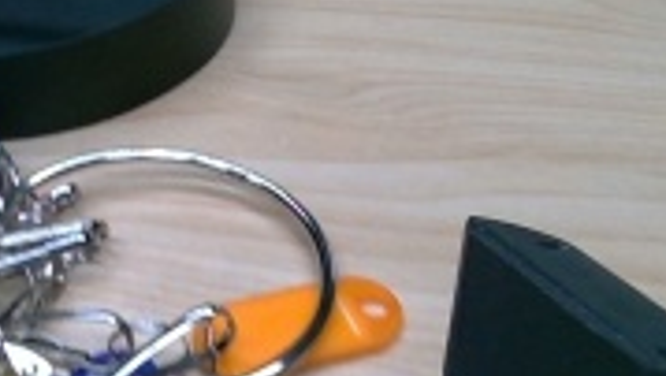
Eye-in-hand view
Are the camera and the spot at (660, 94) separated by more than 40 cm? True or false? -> false
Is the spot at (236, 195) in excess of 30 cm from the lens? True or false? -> false
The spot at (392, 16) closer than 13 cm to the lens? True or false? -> false
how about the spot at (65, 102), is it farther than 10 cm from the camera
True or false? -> true
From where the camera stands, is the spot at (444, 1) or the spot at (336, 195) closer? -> the spot at (336, 195)
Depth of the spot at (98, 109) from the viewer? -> 24.3 cm
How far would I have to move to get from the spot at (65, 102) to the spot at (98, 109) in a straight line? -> 1.2 cm
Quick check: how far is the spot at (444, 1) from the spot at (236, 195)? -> 12.7 cm
